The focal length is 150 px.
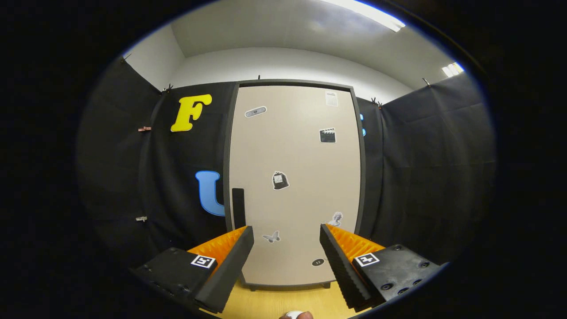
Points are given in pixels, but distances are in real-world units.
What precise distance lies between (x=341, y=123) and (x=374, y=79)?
156.5cm

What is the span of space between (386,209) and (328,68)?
1452 mm

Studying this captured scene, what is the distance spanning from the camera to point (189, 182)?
675 mm

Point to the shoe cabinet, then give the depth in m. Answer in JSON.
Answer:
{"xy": [294, 181], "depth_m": 0.297}

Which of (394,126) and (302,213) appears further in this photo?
(394,126)

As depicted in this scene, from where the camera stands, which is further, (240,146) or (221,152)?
(221,152)

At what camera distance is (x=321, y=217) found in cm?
29.5

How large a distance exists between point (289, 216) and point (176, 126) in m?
0.882

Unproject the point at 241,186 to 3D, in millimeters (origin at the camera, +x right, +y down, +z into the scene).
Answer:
(-94, 50, 290)

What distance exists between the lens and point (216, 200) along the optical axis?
2.255 feet

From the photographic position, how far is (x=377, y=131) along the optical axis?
37.20 inches

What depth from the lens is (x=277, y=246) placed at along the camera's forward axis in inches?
11.24

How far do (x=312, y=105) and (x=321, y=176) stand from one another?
0.189m

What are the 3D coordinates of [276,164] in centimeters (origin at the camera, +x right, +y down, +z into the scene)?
(-2.2, -0.2, 29.8)

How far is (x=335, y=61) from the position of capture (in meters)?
1.074

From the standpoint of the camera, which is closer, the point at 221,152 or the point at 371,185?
the point at 221,152

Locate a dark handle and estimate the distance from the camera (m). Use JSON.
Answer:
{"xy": [238, 207], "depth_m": 0.278}

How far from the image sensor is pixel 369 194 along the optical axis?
0.928 m

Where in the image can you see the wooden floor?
(283, 303)

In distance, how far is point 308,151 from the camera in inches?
11.92
